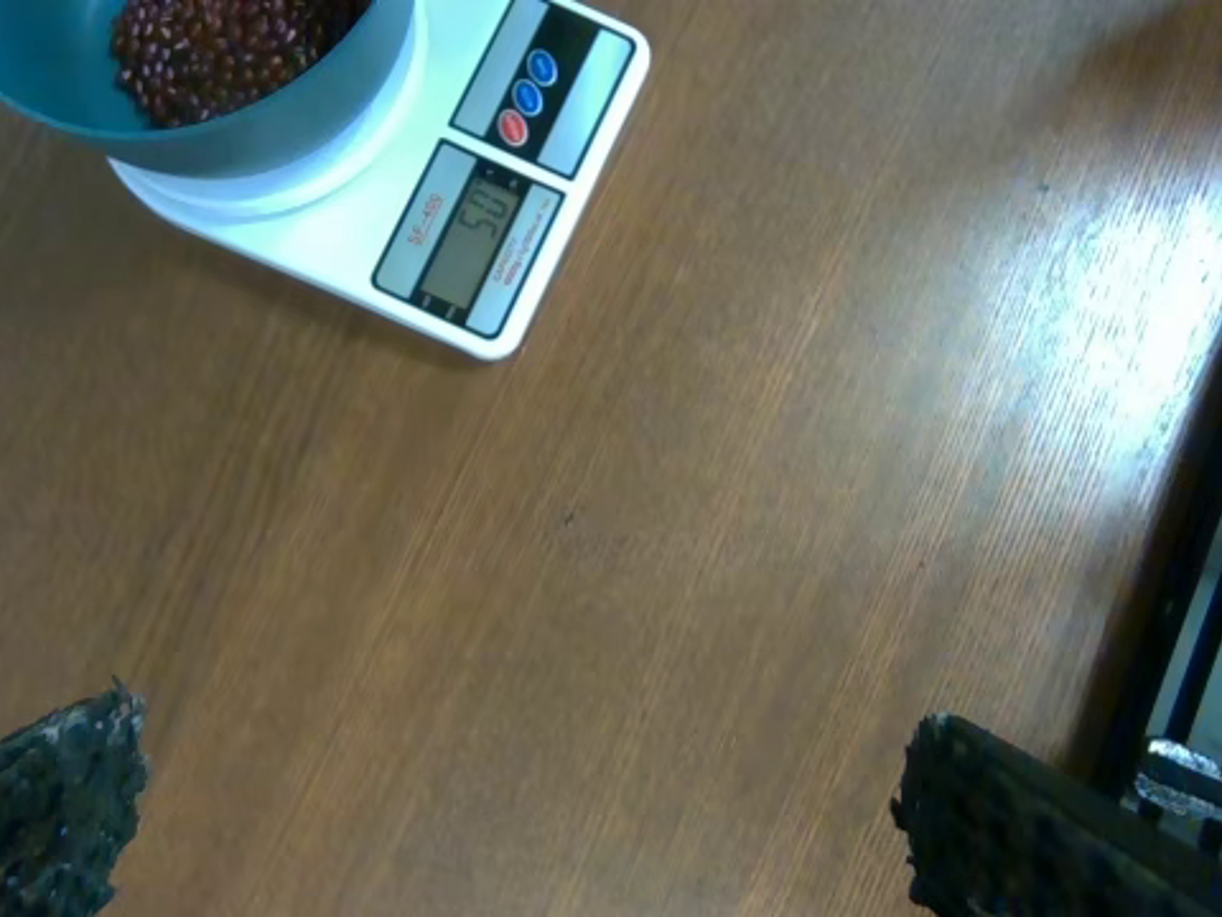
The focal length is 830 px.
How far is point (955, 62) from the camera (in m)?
0.347
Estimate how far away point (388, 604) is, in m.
0.327
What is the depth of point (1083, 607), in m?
0.309
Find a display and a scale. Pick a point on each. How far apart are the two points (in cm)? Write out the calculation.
Display: at (469, 245), depth ≈ 33.0 cm
Scale: at (418, 217), depth ≈ 33.0 cm
Difference in the image plane ≈ 2.3 cm
Depth difference = 33.0 - 33.0 = 0.0 cm
Straight-line distance = √(difference in the image plane² + depth difference²) = √(2.3² + 0.0²) = 2.3 cm
